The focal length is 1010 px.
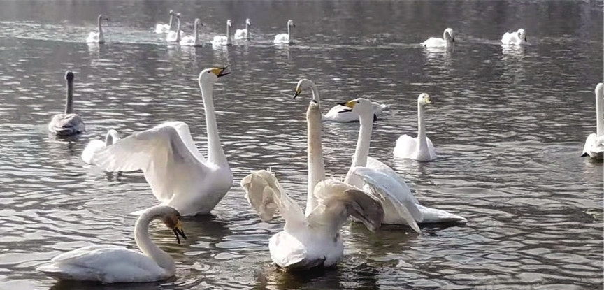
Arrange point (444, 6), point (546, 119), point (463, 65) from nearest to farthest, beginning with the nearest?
point (546, 119)
point (463, 65)
point (444, 6)

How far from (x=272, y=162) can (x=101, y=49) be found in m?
20.0

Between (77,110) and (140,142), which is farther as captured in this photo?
(77,110)

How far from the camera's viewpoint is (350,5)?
62344mm

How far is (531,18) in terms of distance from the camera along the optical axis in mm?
50562

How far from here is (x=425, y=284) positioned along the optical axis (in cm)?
892

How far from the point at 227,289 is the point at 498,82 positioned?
16972mm

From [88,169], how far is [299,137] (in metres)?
4.00

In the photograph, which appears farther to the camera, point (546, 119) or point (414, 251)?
point (546, 119)

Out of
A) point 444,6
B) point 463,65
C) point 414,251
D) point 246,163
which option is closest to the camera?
point 414,251

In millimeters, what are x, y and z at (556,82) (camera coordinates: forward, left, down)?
(24219, -6078, -1505)

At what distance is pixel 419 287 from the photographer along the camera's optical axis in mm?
8844

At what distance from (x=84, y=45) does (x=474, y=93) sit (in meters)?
17.0

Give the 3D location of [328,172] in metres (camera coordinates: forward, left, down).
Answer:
(14.24, -0.38, 0.38)

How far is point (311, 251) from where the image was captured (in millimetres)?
9070

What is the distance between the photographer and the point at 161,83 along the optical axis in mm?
24438

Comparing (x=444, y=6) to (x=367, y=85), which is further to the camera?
(x=444, y=6)

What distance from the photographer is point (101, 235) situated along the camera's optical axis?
10.5 m

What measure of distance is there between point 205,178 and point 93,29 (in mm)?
33176

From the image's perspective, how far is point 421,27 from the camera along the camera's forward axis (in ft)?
147

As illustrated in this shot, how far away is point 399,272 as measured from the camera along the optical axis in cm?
931

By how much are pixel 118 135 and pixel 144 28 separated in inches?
1144

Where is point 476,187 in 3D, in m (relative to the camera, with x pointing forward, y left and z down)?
(12.93, -2.23, 0.54)
